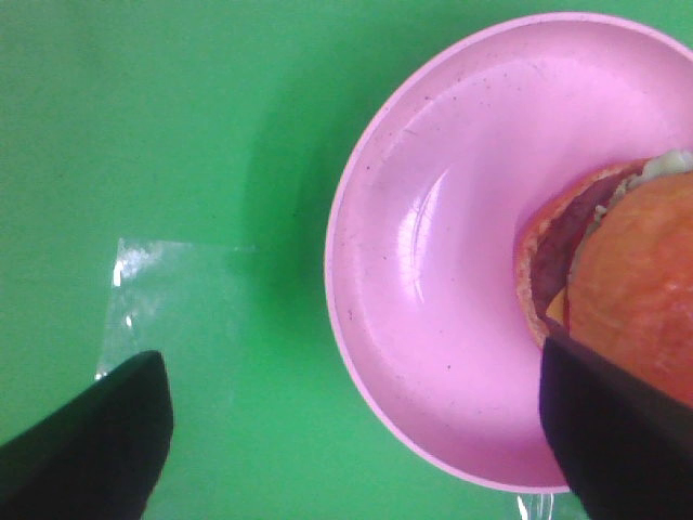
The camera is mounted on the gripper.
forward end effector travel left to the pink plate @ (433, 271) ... 12.2 centimeters
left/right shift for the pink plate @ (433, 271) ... 4.2 centimeters right
